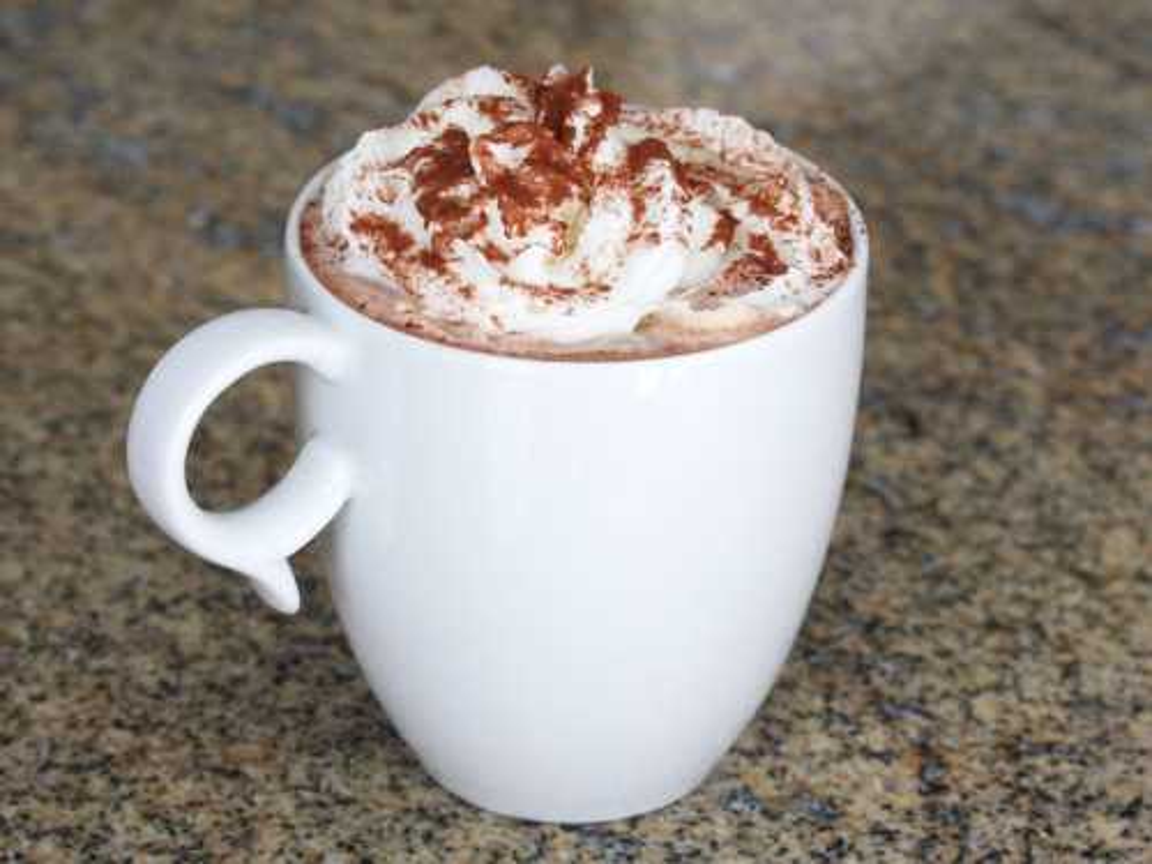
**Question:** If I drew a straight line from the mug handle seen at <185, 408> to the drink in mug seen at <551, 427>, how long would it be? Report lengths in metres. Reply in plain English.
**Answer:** The estimated distance from the drink in mug seen at <551, 427> to the mug handle seen at <185, 408> is 0.05 metres.

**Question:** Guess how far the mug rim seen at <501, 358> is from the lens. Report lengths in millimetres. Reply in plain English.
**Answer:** Along the camera's viewing axis, the mug rim seen at <501, 358> is 402 millimetres out.

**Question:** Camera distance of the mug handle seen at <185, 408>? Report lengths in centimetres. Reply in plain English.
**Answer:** The distance between the lens and the mug handle seen at <185, 408> is 41 centimetres.

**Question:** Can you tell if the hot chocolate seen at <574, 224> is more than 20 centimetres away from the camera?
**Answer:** Yes

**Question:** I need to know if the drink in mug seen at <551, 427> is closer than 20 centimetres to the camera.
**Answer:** No

